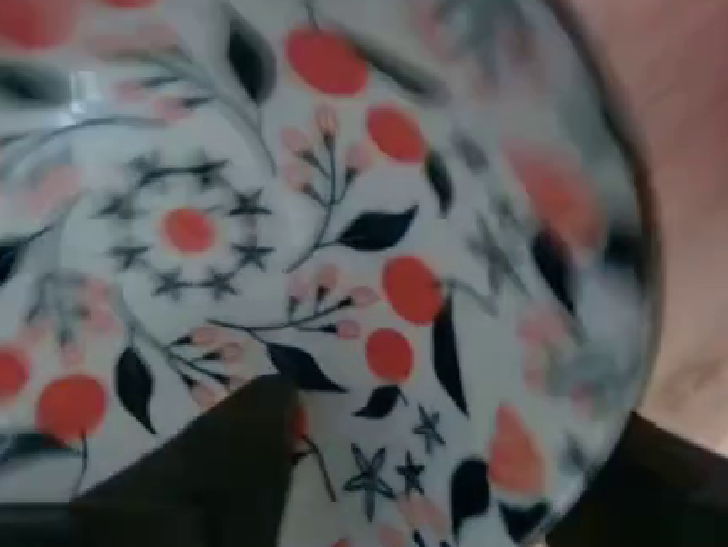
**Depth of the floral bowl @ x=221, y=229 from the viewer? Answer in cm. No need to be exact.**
9

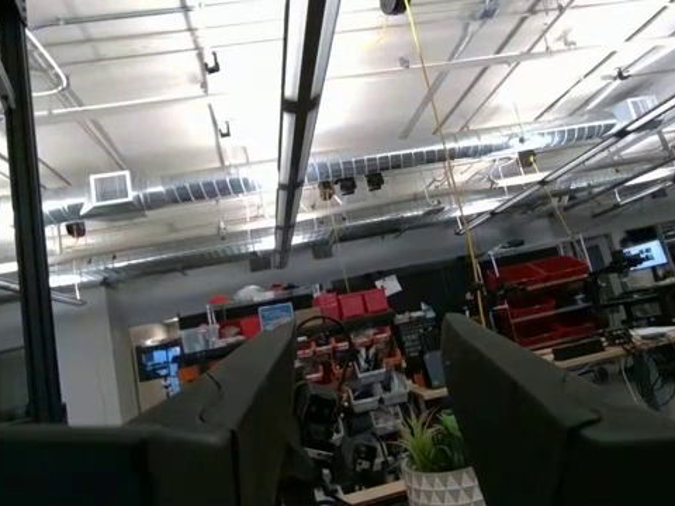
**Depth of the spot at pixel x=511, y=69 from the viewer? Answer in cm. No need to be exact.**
371

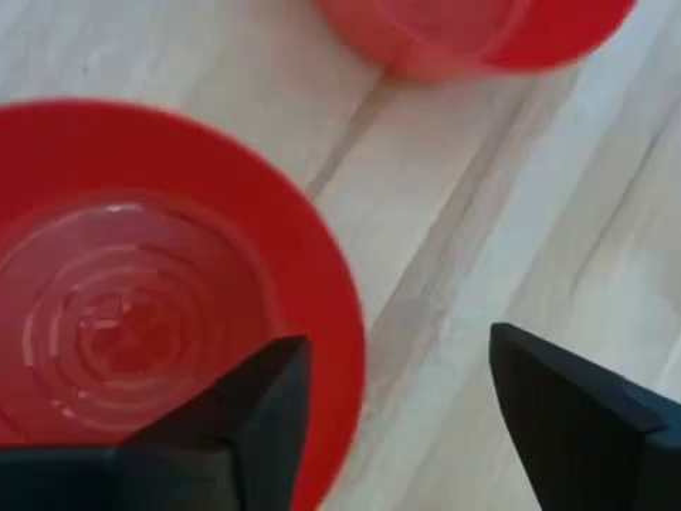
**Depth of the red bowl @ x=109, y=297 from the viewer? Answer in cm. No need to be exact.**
14

